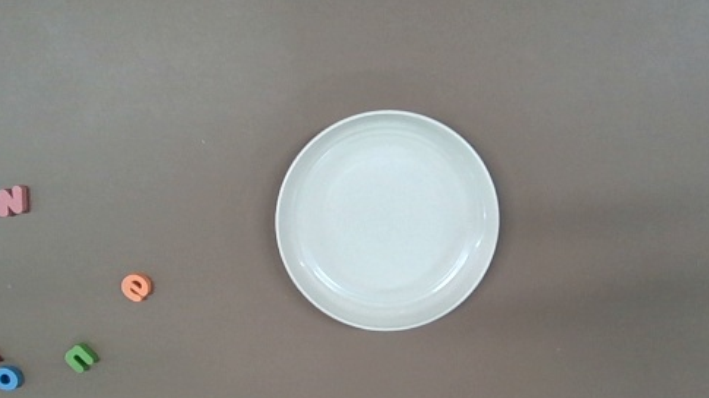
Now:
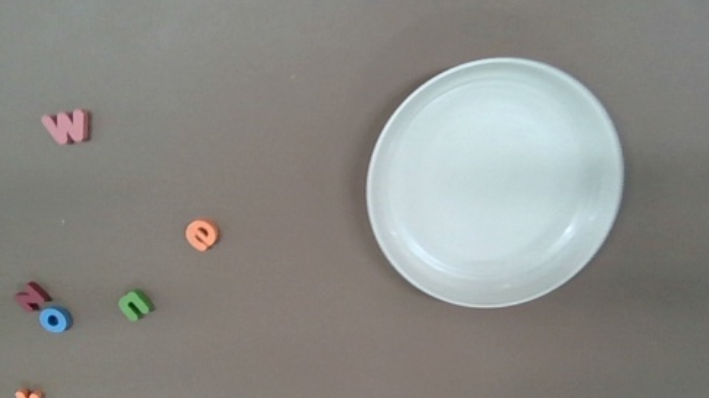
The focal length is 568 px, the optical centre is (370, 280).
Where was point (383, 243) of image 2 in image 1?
[297, 281]
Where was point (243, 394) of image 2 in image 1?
out of view
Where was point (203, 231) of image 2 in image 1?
[137, 284]
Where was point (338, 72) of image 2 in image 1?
[242, 135]
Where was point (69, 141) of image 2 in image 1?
[10, 213]
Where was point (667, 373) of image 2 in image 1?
[574, 377]
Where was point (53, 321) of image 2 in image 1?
[5, 379]
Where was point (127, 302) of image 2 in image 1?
[73, 355]
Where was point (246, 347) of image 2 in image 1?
[186, 388]
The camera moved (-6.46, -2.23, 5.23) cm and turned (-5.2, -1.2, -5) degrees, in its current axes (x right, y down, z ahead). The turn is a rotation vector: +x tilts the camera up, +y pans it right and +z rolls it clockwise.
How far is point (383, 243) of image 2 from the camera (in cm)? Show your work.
Match in image 1: (297, 281)
Lens distortion: small
With the camera's turn undone = (297, 281) rotated by (5.2, 1.2, 5) degrees = (311, 224)
Parallax in x = 311 - 383 = -72 px
Pixels from centre = 311 - 370 = -59 px
Depth = (focal length * move right - pixels from centre * move ahead) / parallax = (568 * (-6.46) - (-59) * 5.23) / (-72) = (-3669.28 - (-308.57)) / (-72) = -3360.71 / (-72) = 46.7 cm
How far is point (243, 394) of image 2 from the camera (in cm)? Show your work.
Match in image 1: out of view, so can't triangulate
Depth ~ 55.4 cm
